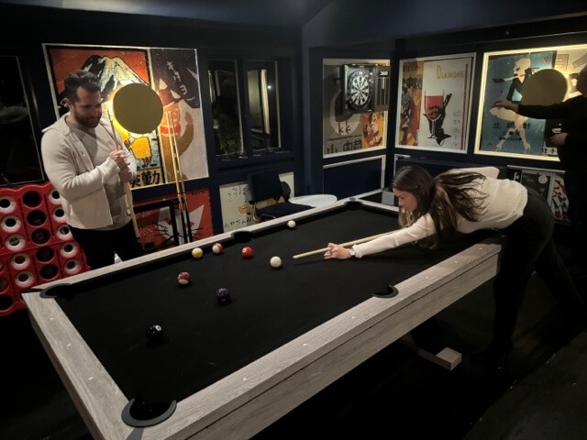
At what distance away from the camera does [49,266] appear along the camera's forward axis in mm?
3264

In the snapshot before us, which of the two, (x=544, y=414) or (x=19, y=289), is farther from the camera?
(x=19, y=289)

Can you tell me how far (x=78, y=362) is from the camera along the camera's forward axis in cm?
132

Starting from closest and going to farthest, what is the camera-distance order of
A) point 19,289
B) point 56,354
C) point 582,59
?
point 56,354, point 19,289, point 582,59

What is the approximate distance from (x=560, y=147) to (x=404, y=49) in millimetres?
2618

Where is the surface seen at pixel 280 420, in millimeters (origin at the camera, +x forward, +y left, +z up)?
(2047, 68, -1029)

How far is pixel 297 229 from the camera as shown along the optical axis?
262 cm

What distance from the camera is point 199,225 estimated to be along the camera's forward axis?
14.1ft

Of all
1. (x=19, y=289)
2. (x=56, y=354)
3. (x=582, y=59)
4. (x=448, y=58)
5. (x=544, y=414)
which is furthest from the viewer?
(x=448, y=58)

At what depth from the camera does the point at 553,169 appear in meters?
4.20

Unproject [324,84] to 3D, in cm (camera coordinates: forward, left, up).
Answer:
(496, -38, 168)

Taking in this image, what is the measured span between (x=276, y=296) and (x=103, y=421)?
2.72 feet

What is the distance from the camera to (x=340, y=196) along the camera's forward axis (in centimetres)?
552

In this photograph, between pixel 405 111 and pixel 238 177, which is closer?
pixel 238 177

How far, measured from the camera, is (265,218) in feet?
13.5

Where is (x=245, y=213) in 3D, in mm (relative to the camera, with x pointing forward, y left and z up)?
(4613, 557, 80)

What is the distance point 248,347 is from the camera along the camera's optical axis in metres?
1.39

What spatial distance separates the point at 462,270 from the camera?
195 cm

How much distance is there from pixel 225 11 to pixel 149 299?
10.4 feet

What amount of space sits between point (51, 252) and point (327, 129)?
3.37 meters

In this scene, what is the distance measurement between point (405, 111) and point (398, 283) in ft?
13.8

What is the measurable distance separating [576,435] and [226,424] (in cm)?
173
